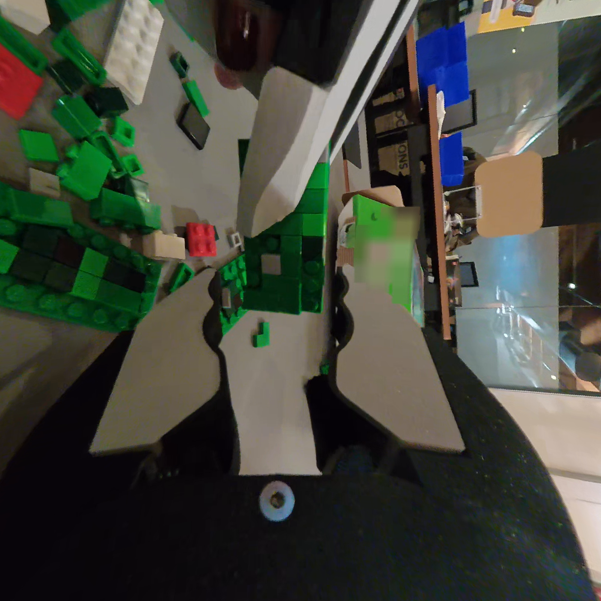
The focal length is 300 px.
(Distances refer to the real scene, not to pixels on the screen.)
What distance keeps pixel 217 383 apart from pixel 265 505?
0.03 m

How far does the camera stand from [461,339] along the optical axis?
145.18 inches

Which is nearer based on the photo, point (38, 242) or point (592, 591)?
point (592, 591)

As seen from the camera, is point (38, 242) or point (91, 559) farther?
point (38, 242)

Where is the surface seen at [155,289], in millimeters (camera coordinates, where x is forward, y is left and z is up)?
(122, 61, 5)

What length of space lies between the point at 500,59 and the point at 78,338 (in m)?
4.35

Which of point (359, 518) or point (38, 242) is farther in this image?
point (38, 242)

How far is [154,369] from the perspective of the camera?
0.08 meters

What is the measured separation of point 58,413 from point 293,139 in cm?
8.4

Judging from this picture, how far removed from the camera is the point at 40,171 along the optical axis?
8.6 cm

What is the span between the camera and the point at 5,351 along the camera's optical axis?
0.263ft

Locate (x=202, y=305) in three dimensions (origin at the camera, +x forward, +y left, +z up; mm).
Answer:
(99, 33, -1)

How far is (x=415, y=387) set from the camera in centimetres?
7.6

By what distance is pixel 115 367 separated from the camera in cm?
7.6

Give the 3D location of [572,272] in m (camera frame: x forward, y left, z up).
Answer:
(3.213, -2.704, 0.290)

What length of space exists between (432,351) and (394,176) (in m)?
2.15

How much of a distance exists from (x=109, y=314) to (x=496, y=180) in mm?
1688

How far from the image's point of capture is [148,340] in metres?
0.08

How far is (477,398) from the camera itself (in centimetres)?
7.4

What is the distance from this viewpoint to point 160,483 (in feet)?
0.17

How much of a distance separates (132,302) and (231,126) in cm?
13.1
